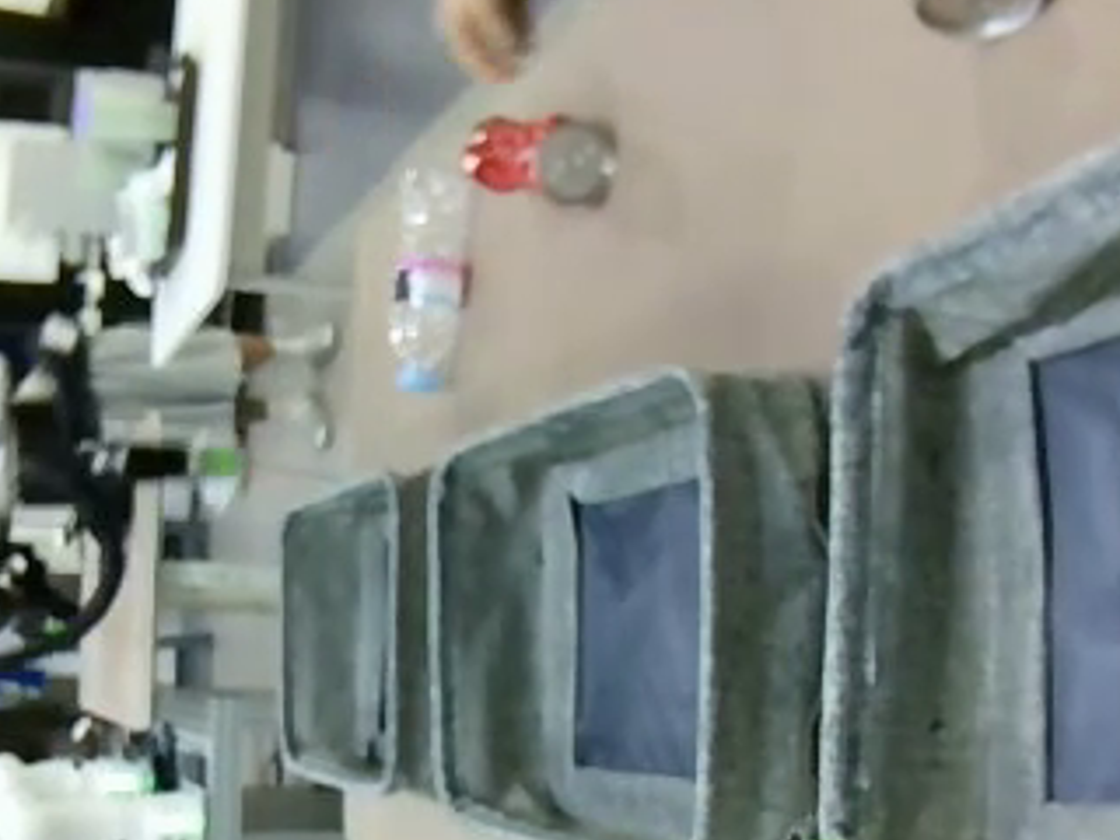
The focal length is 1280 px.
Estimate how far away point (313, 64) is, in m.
4.296
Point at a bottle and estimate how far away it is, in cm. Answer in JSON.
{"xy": [432, 197], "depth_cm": 94.0}
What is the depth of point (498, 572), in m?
0.775
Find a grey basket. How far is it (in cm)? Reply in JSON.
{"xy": [733, 435], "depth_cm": 51.3}
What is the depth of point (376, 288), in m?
1.158
